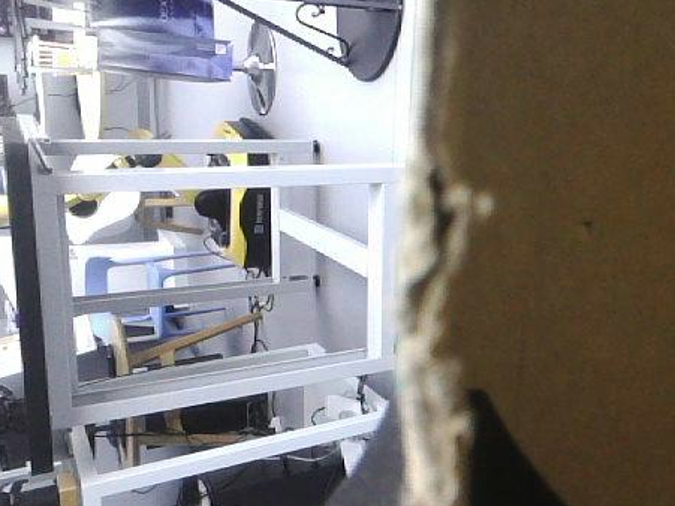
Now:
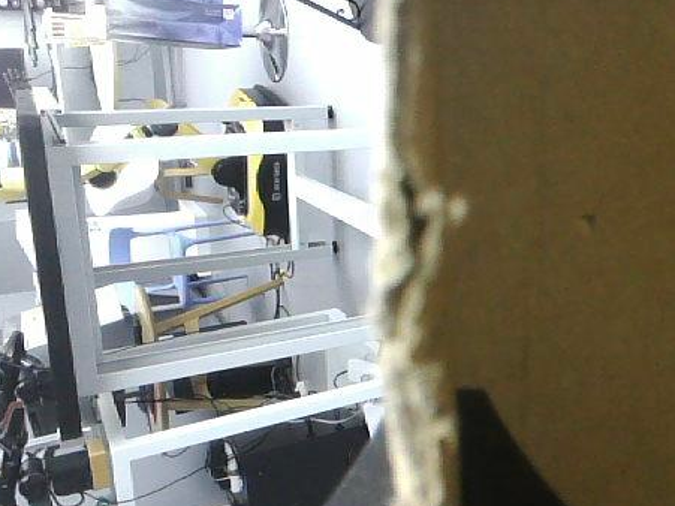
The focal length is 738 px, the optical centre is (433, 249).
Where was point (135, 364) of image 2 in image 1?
[110, 397]
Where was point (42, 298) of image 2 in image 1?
[19, 326]
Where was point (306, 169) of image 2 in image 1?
[290, 204]
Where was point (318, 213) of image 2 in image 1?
[300, 247]
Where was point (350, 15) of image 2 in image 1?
[340, 53]
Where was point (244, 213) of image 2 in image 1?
[226, 245]
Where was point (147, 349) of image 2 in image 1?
[122, 382]
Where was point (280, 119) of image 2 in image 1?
[265, 152]
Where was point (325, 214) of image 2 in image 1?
[308, 248]
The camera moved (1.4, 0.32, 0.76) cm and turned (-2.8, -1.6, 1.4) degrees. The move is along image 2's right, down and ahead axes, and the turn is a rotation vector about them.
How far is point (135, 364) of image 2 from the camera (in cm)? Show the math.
In image 1: (110, 397)
Lens distortion: small
With the camera's turn undone = (110, 397) rotated by (2.8, 1.6, -1.4) degrees = (140, 366)
Parallax in x = 140 - 135 = 5 px, too small to triangulate
Depth: about 200.1 cm
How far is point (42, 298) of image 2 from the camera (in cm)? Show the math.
In image 1: (19, 326)
Lens distortion: small
With the camera's turn undone = (19, 326) rotated by (2.8, 1.6, -1.4) degrees = (49, 298)
Parallax in x = 49 - 42 = 7 px, too small to triangulate
Depth: about 171.1 cm
